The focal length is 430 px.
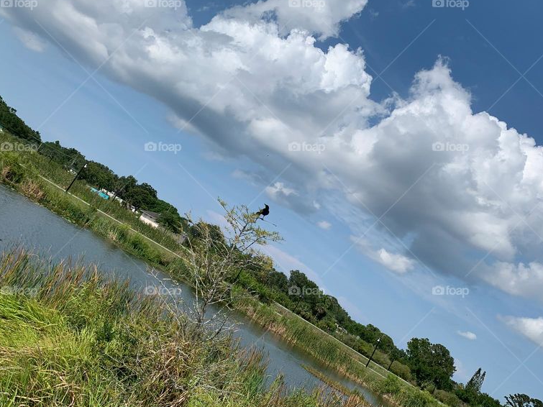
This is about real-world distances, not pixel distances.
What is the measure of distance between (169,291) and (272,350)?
2105cm

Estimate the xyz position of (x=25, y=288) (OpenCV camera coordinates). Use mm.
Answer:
(-5607, 1946, 10277)

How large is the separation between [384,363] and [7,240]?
6033 cm

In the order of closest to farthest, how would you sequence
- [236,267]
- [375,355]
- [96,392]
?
[96,392] < [236,267] < [375,355]

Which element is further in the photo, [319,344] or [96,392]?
[319,344]

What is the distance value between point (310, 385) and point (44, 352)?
48.5 feet

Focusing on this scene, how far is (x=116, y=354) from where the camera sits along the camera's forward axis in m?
6.83

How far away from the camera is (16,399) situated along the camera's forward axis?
559cm

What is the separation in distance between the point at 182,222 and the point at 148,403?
383 centimetres

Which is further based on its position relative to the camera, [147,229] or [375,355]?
[375,355]

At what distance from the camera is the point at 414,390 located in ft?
128

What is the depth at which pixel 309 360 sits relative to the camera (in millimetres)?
32486

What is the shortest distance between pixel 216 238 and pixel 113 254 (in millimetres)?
21423

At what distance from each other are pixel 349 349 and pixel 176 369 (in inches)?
2131

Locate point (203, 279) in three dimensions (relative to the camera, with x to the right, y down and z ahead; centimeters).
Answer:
(-122, 138, 799)

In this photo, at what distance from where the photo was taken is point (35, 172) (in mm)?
33872

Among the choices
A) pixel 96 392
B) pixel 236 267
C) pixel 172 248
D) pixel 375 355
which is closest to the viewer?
pixel 96 392

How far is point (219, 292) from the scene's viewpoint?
7.78m

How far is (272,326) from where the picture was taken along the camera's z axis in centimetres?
3511

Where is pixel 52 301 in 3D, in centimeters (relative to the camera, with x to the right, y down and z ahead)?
(-493, 222, 1014)

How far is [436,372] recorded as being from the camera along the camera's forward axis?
66882 millimetres

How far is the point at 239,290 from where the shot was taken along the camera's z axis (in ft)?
27.5

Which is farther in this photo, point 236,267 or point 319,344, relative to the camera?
point 319,344
